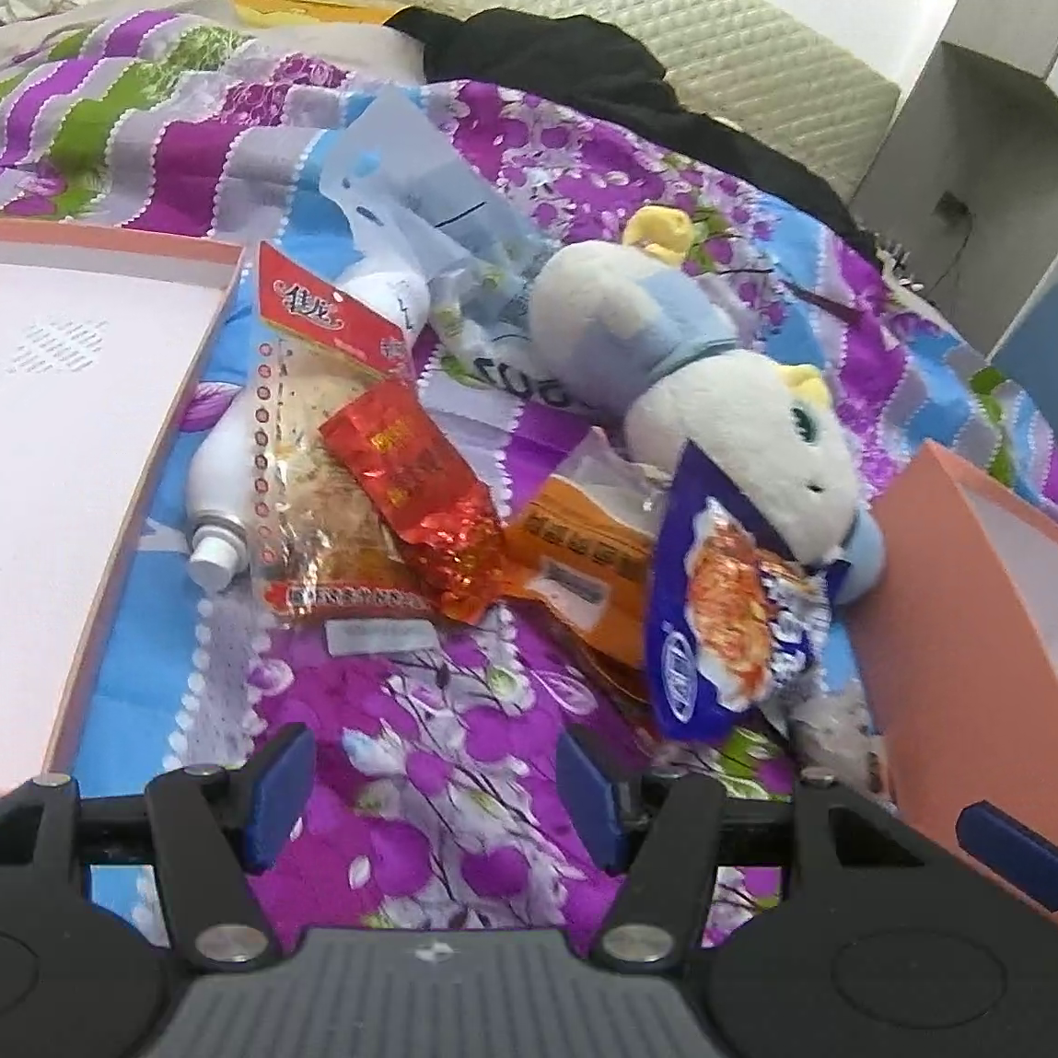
If I'm looking through this camera, how far away is the white bottle at (220, 471)?
24.3 cm

How long is the red foil snack packet at (384, 438) physically?
10.1 cm

Looking at this photo, what's the depth of the plush toy at (630, 334)?
33.3 cm

What's the depth of the patterned bedspread at (164, 122) in this frame?
43.4 cm

